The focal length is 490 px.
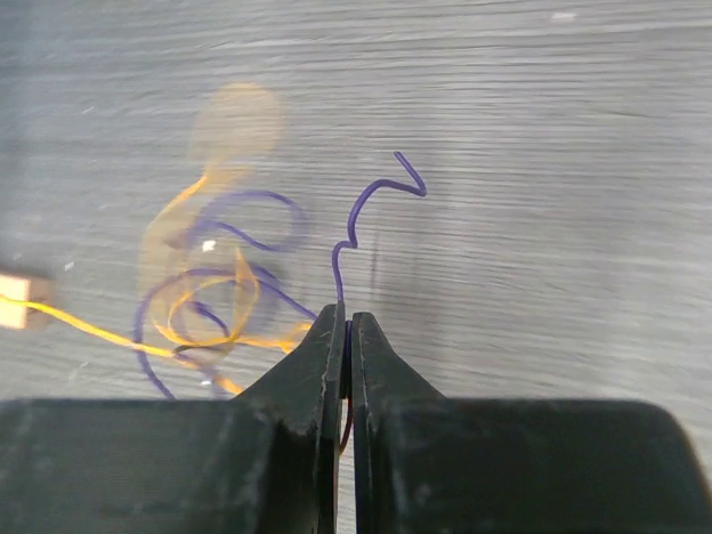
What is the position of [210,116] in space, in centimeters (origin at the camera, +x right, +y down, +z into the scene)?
(-6.6, -6.8, 22.4)

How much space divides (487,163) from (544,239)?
0.036m

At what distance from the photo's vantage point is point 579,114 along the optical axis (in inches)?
7.13

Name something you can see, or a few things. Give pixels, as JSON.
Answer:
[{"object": "purple cable", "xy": [356, 209]}]

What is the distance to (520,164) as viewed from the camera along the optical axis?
187mm

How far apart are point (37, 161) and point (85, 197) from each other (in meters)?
0.037

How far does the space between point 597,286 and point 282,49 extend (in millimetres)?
162

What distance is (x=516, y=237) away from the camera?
188mm

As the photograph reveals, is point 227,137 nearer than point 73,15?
Yes

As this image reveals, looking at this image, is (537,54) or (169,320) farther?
(169,320)

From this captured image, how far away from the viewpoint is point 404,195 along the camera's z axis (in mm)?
200

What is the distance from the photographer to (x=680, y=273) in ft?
0.565

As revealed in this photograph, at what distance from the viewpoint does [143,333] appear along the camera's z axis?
23.5 cm

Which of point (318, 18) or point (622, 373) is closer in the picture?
point (622, 373)

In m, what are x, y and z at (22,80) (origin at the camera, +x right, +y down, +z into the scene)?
(-0.174, -0.097, 0.255)

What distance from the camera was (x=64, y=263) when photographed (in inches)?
9.75

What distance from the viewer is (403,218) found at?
20.0 centimetres

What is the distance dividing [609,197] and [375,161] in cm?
9.0
